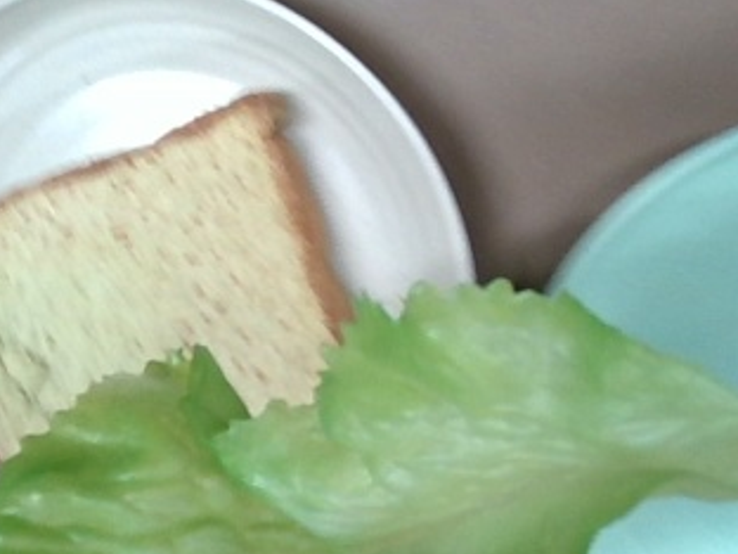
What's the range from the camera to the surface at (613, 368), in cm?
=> 15.5 centimetres from the camera.
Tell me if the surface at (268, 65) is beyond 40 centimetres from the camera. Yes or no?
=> no
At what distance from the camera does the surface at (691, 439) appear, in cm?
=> It's about 15.3 centimetres away.
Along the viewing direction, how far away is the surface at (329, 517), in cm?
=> Close to 15.6 centimetres.
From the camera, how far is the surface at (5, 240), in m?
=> Roughly 0.300 metres from the viewpoint.
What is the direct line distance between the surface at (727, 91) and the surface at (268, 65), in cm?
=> It comes to 13.4 centimetres.
